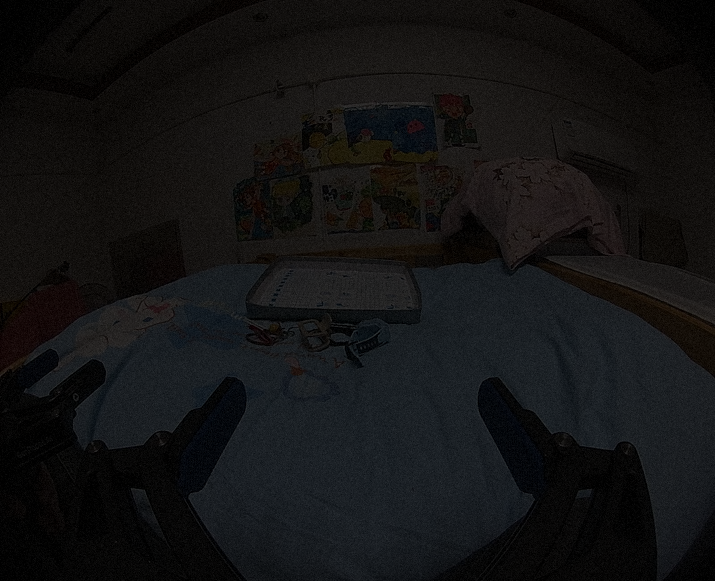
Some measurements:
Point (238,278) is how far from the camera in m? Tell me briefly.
Its depth is about 0.7 m.
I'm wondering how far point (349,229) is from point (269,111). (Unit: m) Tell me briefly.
It comes to 0.9 m.
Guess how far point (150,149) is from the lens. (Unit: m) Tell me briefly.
That's 1.4 m.
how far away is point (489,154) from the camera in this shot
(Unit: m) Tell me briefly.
Maybe 1.3 m.
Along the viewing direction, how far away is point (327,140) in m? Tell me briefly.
Point (327,140) sits about 1.3 m away.
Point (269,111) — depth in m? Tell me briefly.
The depth is 1.3 m.
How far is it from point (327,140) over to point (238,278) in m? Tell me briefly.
roughly 1.1 m
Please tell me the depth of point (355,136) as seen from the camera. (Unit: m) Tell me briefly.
Depth: 1.3 m.
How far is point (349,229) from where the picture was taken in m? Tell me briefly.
It's about 1.5 m away.
